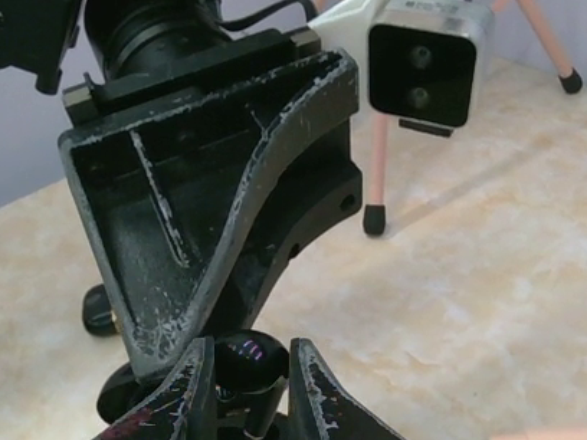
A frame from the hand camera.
Operator: Distance of point [125, 298] from camera < 11 centimetres? Return a boolean.
Robot: False
Operator: How far is point [30, 200] located from point [36, 437]?
Robot: Approx. 33.6 centimetres
Operator: Along the optical axis, what's the offset from point [36, 437] to point [508, 197]?
Robot: Approx. 14.2 centimetres
Operator: please estimate depth for point [560, 65]
Robot: Approx. 68.2 centimetres
Operator: From where this photo was taken, how far away is point [463, 367]?
Robot: Approx. 42.8 centimetres
